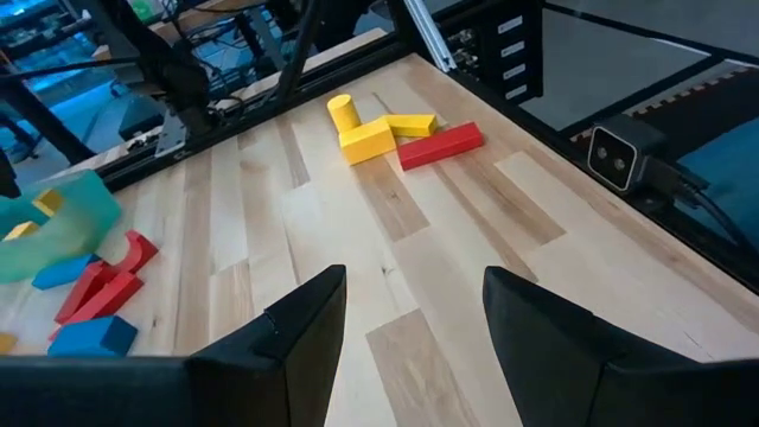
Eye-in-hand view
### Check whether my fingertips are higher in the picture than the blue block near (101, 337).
yes

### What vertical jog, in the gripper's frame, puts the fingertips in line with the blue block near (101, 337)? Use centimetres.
down 15.8

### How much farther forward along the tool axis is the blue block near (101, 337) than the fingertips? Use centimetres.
18.1

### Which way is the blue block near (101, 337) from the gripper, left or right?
left

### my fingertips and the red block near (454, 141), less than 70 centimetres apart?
yes

